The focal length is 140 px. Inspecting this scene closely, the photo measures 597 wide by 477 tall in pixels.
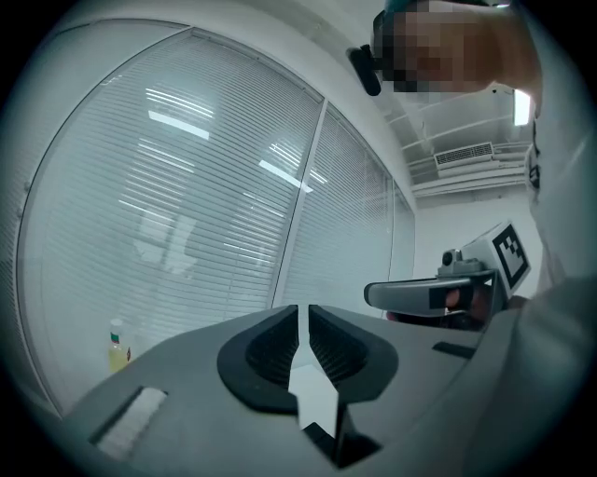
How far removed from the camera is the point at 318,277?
0.658m

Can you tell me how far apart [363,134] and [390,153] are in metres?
0.733

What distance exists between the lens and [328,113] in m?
0.804

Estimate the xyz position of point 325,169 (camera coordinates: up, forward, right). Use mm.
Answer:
(380, 724, 138)

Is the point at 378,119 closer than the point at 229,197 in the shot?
No

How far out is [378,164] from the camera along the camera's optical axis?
1.180 m

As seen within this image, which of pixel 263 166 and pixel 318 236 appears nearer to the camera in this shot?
pixel 263 166

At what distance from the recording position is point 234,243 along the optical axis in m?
0.454

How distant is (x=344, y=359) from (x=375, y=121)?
212.1cm

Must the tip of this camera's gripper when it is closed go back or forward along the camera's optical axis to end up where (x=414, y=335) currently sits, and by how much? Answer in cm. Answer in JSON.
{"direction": "back", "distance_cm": 5.4}

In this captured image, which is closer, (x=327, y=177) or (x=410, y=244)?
(x=327, y=177)

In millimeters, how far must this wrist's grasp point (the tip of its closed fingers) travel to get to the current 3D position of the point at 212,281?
424

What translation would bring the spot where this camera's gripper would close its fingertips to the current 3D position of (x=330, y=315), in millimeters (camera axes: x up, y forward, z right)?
(-4, -15, 15)

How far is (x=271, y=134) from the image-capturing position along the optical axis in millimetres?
541

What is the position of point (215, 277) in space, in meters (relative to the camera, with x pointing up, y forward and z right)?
(-0.129, 0.410, -0.277)

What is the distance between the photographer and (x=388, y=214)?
1.202 metres

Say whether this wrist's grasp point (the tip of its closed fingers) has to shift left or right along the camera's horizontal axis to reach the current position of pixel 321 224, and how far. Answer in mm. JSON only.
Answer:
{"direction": "right", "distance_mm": 97}

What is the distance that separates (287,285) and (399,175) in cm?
206.0

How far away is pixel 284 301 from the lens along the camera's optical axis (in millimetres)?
548

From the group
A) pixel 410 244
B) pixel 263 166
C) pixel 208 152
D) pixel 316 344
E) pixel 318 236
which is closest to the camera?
pixel 316 344

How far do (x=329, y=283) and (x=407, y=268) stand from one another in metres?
1.487

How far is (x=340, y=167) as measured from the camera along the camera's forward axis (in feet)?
2.663

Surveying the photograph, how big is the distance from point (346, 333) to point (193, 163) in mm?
573

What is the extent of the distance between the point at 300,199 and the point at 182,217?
449 millimetres

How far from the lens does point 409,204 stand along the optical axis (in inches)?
68.70

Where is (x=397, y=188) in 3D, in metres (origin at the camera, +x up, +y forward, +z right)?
(0.608, 1.483, 1.207)

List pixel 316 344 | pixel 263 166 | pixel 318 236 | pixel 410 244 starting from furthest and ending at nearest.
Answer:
pixel 410 244 > pixel 318 236 > pixel 263 166 > pixel 316 344
